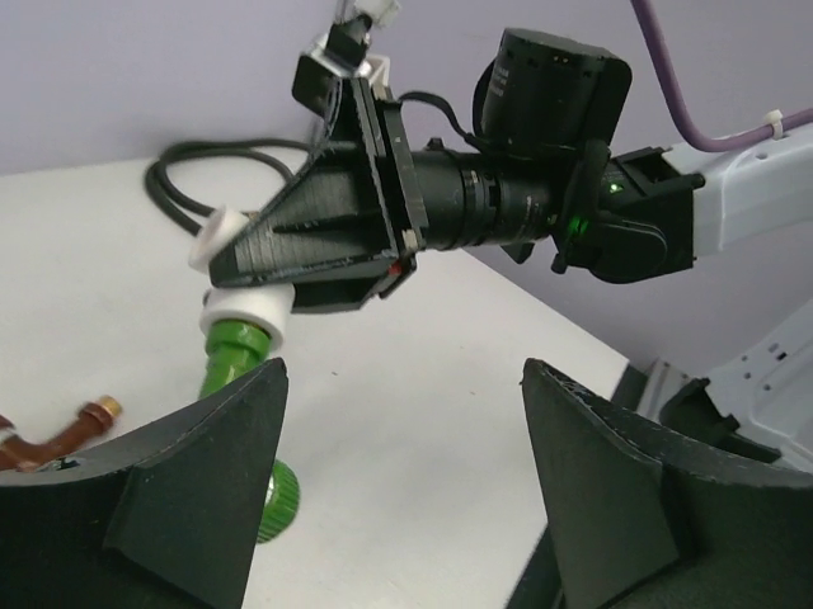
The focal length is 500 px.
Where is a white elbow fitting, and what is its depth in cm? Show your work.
Location: (226, 222)
Edges: (191, 265), (235, 211)
Size in the image = √((235 − 191)² + (265 − 211)²) = 70 px
True size ≈ 3.1 cm
Distance from the camera = focal length × true size ÷ size in the image = 500 × 3.1 ÷ 70 = 22.1 cm
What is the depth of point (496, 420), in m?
0.538
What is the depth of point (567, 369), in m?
0.658
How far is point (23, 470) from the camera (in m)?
0.320
